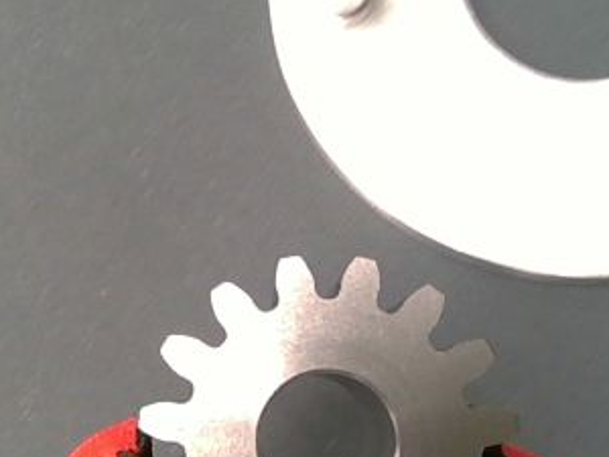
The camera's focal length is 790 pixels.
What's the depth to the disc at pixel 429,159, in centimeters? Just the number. 18.1
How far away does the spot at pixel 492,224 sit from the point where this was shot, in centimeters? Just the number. 17.8
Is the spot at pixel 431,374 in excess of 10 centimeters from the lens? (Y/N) N
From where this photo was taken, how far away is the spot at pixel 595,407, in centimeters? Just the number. 17.4
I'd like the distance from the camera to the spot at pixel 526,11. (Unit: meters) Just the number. 0.196
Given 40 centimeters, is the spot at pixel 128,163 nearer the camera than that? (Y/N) Y
